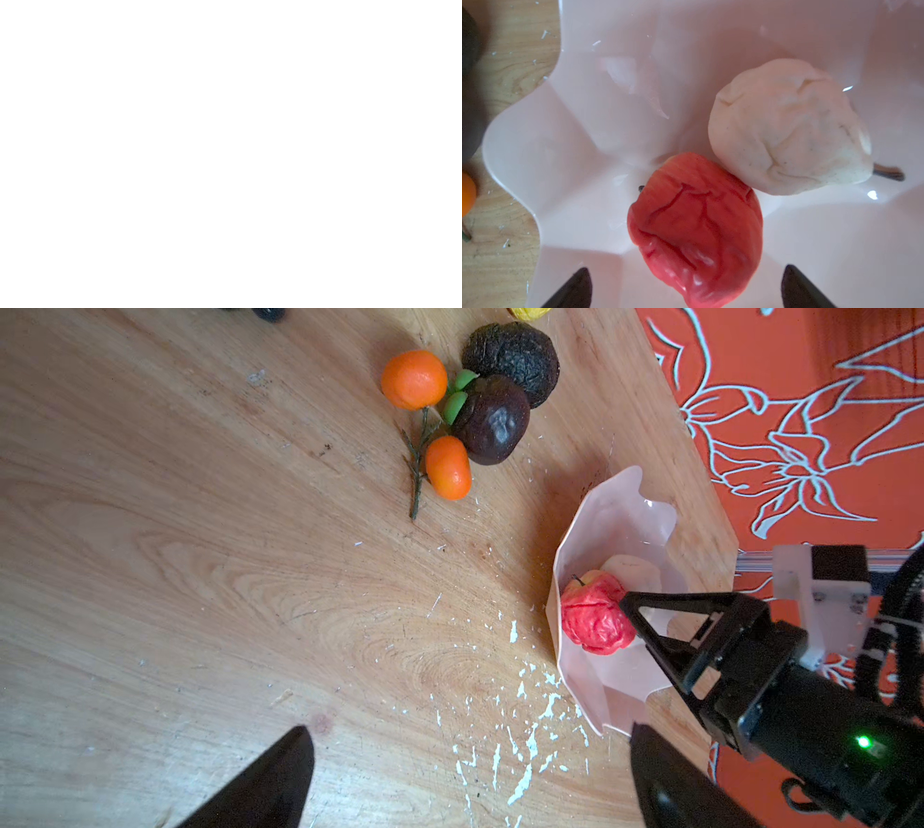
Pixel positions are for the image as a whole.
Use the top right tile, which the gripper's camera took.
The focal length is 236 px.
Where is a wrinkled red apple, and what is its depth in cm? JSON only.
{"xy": [694, 231], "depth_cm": 10.9}
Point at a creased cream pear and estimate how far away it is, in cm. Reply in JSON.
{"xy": [789, 130], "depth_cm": 10.1}
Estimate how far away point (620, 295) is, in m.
0.146
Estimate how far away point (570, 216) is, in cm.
14.4
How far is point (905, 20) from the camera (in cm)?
11.3
